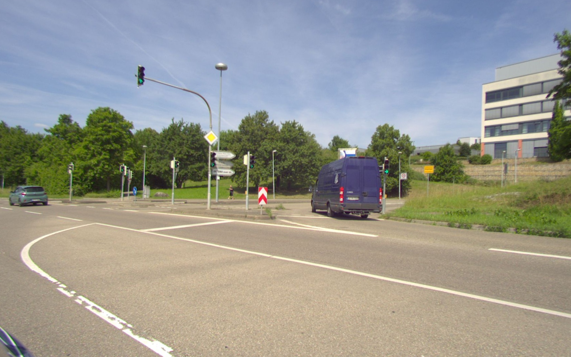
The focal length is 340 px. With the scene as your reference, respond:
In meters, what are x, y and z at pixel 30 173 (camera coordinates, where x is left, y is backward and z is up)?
(39.29, -52.06, 0.68)

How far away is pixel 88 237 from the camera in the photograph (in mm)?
9721

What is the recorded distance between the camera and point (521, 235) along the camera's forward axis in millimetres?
9897

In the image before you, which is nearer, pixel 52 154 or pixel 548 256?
pixel 548 256

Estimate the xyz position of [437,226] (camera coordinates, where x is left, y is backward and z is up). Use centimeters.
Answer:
(-572, -1273, -176)

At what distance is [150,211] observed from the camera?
21180 millimetres

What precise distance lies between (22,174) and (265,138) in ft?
133

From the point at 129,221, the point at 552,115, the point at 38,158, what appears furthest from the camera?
the point at 552,115

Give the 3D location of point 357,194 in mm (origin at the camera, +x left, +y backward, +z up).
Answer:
(-3057, -14381, -668)

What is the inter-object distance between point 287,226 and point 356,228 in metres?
2.43

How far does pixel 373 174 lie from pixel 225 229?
6857 mm

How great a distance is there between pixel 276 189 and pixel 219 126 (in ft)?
89.5

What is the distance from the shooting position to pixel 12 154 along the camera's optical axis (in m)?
55.6

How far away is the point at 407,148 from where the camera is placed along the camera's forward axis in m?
49.3

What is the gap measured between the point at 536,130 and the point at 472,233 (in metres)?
80.1

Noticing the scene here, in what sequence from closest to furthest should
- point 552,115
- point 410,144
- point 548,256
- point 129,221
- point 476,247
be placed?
point 548,256 → point 476,247 → point 129,221 → point 410,144 → point 552,115

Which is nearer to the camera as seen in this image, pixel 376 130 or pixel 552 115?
pixel 376 130

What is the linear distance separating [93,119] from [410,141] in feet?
167

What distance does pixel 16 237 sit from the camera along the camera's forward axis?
10.1m

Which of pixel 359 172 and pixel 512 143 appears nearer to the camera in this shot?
pixel 359 172

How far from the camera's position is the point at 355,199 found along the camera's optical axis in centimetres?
1446

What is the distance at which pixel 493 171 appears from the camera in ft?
232

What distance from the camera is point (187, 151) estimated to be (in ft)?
196
